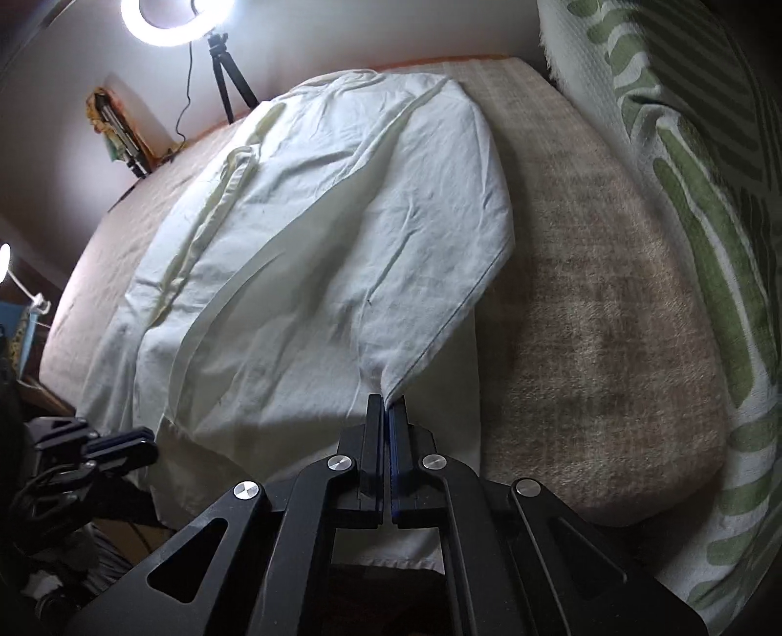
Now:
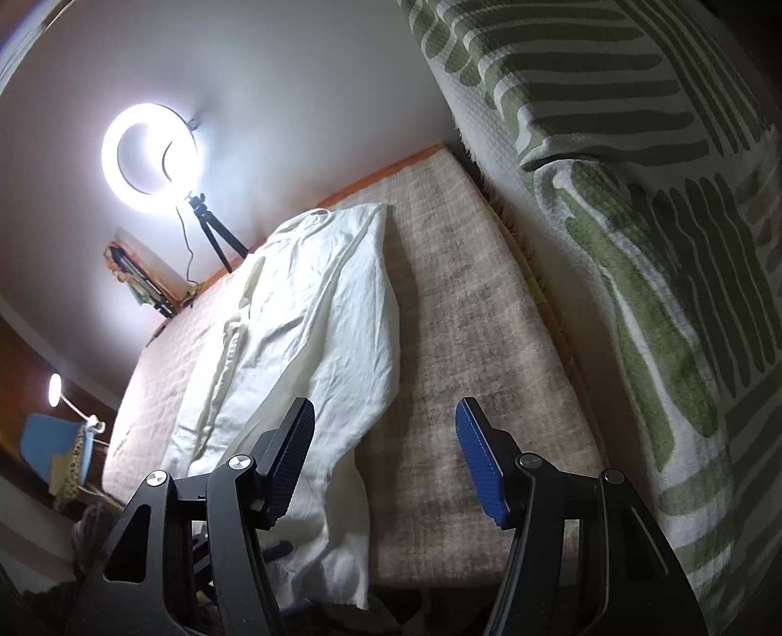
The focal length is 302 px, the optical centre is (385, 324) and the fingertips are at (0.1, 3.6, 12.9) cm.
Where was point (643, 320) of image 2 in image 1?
[736, 264]
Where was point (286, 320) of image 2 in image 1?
[321, 153]
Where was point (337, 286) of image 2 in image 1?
[408, 124]
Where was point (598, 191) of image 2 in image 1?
[700, 148]
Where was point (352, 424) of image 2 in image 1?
[463, 271]
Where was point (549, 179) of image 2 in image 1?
[654, 117]
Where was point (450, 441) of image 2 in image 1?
[591, 318]
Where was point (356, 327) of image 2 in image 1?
[445, 161]
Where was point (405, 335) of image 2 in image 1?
[512, 189]
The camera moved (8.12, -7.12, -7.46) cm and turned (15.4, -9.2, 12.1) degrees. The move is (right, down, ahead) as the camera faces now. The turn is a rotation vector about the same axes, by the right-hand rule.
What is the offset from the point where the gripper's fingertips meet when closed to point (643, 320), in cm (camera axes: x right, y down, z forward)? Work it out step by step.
In image 1: (736, 264)
Lens distortion: too large to triangulate
Depth: about 14.3 cm
Right of the camera: about 16.8 cm
Down from the camera: about -0.3 cm
Offset = (right, down, depth) - fingertips = (16.8, -0.3, 14.3) - (0.1, 3.6, 12.9) = (16.7, -3.9, 1.4) cm
Between the fingers? no
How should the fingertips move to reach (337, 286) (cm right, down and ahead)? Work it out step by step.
In image 1: (408, 124)
Lens distortion: noticeable, but triangulation still works here
Corrected for the turn = (408, 124) rotated by (-15.4, 9.2, -12.1) degrees = (421, 218)
Disparity in x = 421 - 337 = 84 px
Pixels from centre = 421 - 385 = 36 px
Depth = (focal length * move right - pixels from centre * move ahead) / disparity = (302 * 8.12 - 36 * (-7.46)) / 84 = (2452.24 - (-268.56)) / 84 = 2720.8 / 84 = 32.4 cm
Right of the camera: about -5.3 cm
Down from the camera: about -4.2 cm
Offset = (right, down, depth) - fingertips = (-5.3, -4.2, 32.4) - (0.1, 3.6, 12.9) = (-5.4, -7.8, 19.5) cm
Between the fingers? no
